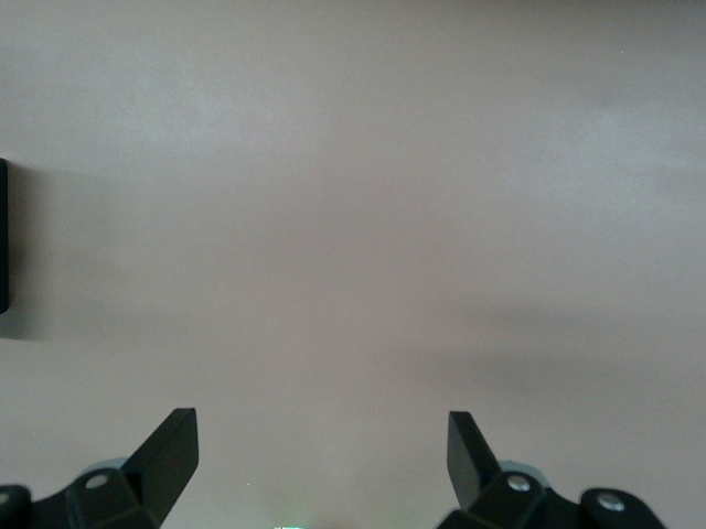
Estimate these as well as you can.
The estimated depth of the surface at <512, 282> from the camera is 59.4 cm.
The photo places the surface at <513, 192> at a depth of 57.3 cm.
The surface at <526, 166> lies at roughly 56.7 cm from the camera.
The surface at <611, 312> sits 59.8 cm from the camera.
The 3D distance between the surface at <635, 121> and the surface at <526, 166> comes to 15.1 cm.
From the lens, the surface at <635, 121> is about 55.3 cm away.
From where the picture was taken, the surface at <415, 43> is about 54.3 cm away.
